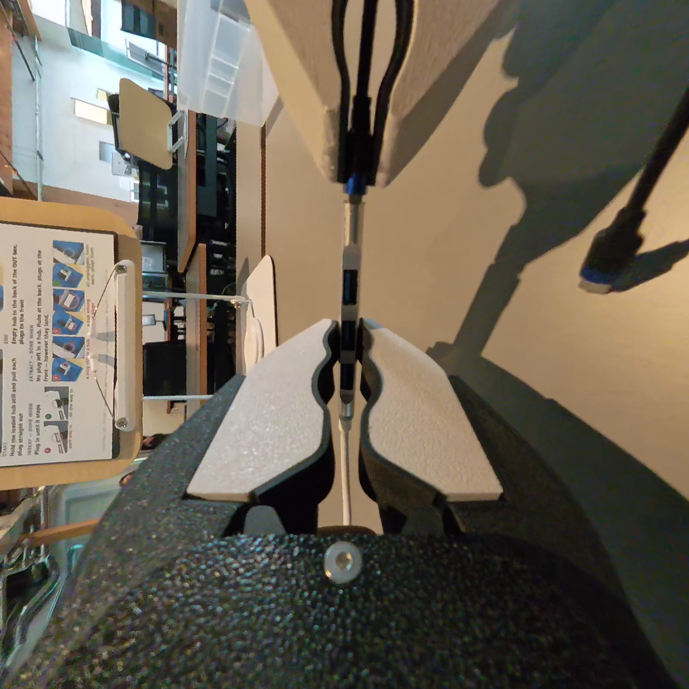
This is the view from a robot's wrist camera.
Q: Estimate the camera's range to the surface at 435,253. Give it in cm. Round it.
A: 17 cm.
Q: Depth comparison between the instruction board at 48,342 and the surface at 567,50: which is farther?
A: The instruction board at 48,342.
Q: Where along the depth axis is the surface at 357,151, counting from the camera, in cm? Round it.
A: 9 cm.
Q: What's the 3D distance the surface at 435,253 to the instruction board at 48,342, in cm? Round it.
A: 46 cm.
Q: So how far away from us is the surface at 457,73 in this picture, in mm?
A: 73 mm.
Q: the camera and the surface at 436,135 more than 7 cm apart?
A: Yes.
